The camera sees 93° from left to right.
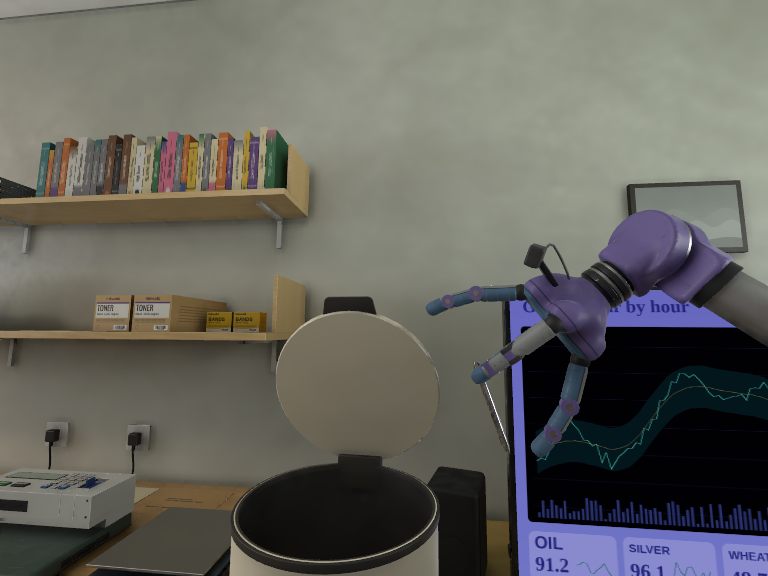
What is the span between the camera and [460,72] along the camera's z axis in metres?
1.271

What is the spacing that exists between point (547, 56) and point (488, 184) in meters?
0.498

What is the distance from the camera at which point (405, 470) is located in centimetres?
113.2

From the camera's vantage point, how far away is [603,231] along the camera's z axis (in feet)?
3.783

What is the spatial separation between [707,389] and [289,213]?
1.167 meters

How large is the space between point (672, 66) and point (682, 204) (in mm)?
478

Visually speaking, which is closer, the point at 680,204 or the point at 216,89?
the point at 680,204

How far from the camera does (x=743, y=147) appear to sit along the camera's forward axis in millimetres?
1137

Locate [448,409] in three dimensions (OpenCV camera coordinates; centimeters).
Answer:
(20.3, 38.3, 114.0)

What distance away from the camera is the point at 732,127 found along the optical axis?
1.148 meters

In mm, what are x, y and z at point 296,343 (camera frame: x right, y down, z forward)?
(-128, 81, 530)

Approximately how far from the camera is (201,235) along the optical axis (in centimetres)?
130.5

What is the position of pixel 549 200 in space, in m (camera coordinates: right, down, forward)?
(0.542, -0.287, 1.184)

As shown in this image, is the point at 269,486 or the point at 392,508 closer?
the point at 269,486

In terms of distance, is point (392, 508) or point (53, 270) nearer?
point (392, 508)

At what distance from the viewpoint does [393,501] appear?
53.7cm

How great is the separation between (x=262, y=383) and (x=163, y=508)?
0.421 meters

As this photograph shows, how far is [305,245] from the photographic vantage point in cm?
125.7

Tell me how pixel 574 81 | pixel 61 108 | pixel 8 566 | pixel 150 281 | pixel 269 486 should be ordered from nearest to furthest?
pixel 269 486 < pixel 8 566 < pixel 574 81 < pixel 150 281 < pixel 61 108

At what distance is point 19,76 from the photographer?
4.853 feet

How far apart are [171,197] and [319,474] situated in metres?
0.945

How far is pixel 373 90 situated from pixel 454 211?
536mm

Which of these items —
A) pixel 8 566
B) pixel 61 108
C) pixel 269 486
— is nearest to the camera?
pixel 269 486
